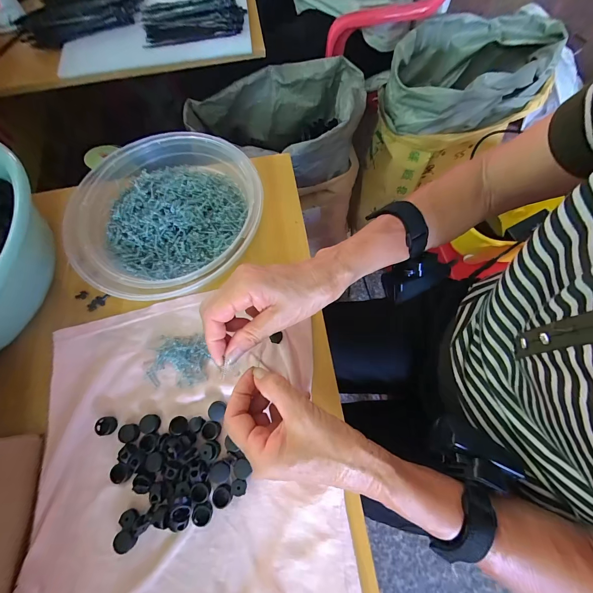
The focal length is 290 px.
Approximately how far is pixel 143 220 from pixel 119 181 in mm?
81

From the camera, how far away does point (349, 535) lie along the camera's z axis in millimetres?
253

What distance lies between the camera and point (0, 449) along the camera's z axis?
246 mm

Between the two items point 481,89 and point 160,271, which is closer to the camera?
point 160,271

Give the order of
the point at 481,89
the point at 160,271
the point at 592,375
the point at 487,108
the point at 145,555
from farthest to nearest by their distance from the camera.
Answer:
the point at 487,108
the point at 481,89
the point at 160,271
the point at 145,555
the point at 592,375

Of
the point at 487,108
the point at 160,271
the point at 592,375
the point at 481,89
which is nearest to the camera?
the point at 592,375

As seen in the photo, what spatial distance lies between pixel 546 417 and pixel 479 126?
0.65 metres

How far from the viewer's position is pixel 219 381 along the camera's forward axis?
298 millimetres

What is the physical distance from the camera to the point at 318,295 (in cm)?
24.4

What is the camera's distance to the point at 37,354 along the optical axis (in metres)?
0.32

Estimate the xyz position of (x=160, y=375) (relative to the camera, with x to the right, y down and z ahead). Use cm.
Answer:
(-14.2, 8.3, 30.5)

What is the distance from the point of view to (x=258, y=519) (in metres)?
0.26

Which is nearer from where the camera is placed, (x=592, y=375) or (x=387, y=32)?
(x=592, y=375)

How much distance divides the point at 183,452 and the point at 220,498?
0.172 feet

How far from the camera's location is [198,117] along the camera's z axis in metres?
0.63

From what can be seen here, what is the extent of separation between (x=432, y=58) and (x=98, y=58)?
0.71 meters

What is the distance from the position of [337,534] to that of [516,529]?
141 mm

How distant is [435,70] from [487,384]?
29.44 inches

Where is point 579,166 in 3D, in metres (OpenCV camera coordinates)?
(0.226, -0.104, 0.234)

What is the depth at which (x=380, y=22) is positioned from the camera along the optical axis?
1.996 ft

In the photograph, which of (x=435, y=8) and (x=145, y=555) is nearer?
(x=145, y=555)

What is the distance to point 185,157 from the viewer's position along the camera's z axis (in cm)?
38.7

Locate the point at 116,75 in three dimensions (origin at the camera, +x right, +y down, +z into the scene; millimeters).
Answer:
(-340, -418, 553)
